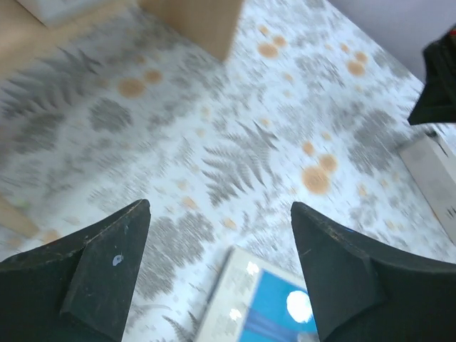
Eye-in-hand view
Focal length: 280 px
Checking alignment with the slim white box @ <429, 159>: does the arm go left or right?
right
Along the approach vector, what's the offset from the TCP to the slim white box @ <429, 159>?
approximately 8.4 inches
